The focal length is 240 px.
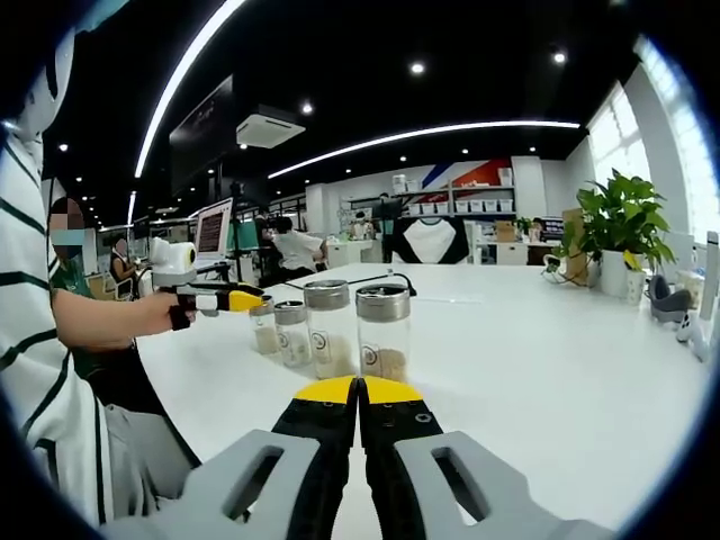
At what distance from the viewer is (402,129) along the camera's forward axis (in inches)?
148.82

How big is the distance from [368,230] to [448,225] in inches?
129.01

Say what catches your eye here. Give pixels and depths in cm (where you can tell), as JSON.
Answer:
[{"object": "short end bottle", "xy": [264, 326], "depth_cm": 34.4}, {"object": "striped sleeve", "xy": [34, 371]}]

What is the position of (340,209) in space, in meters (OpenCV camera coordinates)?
(-0.391, -1.424, 5.469)

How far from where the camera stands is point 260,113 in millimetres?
2283

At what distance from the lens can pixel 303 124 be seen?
9.507ft

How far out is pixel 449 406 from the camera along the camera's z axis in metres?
0.205

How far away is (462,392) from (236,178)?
2.291 metres

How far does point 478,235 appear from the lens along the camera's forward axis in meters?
2.534

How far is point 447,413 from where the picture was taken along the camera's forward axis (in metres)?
0.196

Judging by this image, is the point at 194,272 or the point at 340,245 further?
the point at 340,245

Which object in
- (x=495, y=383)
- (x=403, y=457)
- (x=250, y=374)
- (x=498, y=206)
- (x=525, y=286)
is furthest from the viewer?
(x=498, y=206)

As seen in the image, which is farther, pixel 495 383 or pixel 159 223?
pixel 159 223

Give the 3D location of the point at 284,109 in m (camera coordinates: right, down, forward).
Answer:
(-1.001, -2.210, 2.617)

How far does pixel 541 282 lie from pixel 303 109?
3.273 metres

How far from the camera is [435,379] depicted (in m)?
0.260

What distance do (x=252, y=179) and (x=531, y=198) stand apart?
4.905 metres

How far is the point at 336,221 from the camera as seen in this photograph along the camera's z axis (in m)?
5.566
